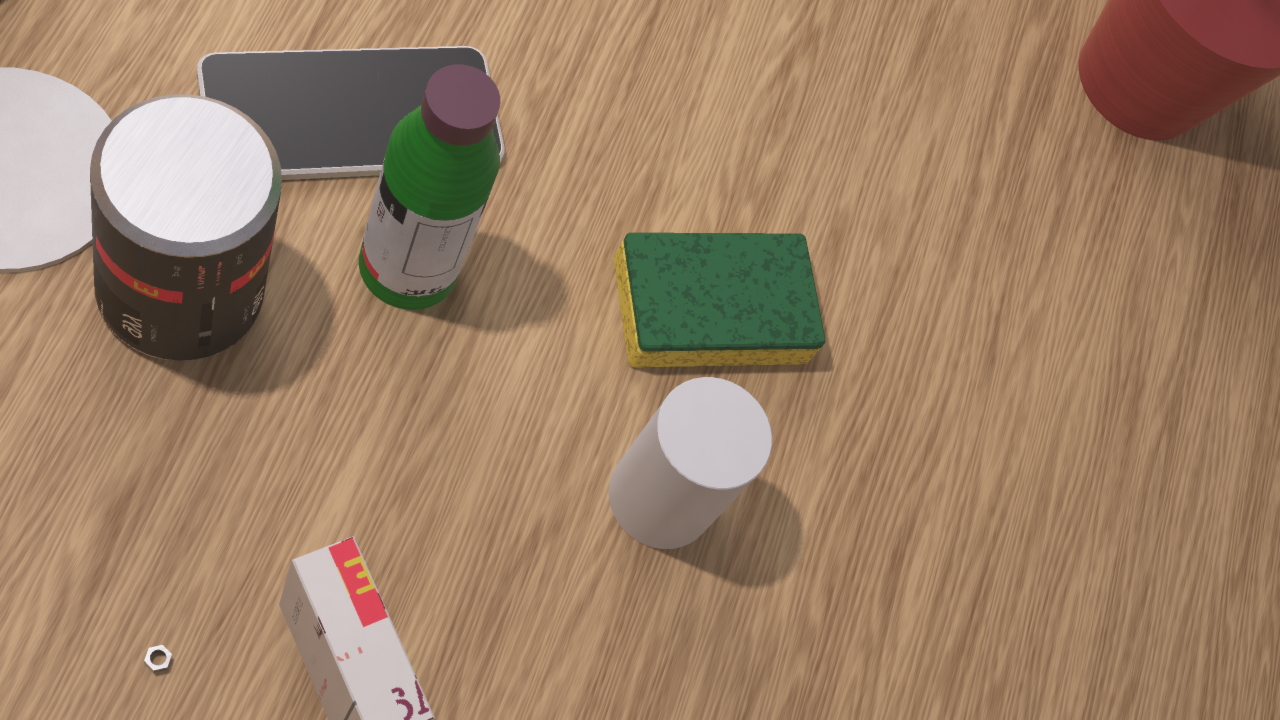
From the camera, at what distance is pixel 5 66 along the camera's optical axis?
31.14 inches

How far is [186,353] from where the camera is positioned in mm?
745

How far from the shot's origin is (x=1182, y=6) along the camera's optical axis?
872 mm

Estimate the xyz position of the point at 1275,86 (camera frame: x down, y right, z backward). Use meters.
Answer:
(-0.162, 0.377, -1.007)

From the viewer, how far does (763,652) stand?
774 mm

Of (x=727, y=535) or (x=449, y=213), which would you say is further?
(x=727, y=535)

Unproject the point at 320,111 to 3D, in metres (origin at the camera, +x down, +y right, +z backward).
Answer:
(-0.120, -0.154, -0.817)

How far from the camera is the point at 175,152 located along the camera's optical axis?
674 millimetres

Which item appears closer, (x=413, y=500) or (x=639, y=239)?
(x=413, y=500)

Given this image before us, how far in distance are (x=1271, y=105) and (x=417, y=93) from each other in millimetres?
509

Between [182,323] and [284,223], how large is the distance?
0.098m

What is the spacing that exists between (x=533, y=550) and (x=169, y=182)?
0.229 m

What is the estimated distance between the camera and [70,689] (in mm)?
687

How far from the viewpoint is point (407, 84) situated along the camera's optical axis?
32.91 inches

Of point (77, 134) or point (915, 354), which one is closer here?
point (77, 134)

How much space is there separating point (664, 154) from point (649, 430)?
0.650 feet

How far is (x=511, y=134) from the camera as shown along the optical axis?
85.0 centimetres
